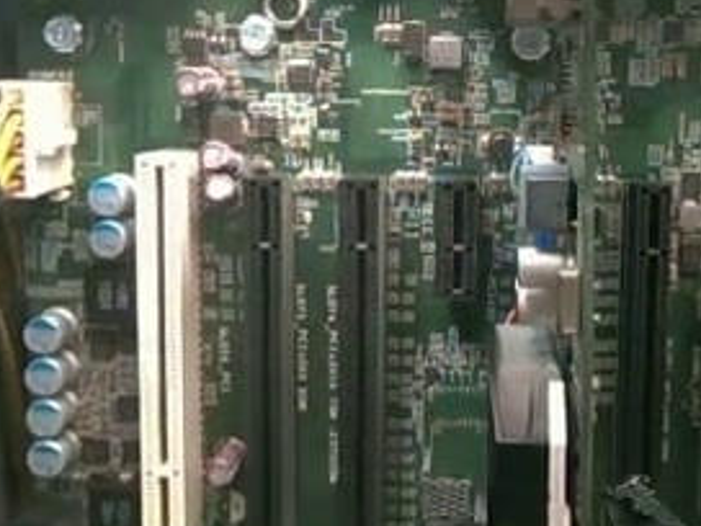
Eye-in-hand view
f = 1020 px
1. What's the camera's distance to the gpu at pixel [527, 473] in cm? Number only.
14.8
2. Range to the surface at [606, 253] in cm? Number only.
21.8
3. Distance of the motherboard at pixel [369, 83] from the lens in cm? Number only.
21.9
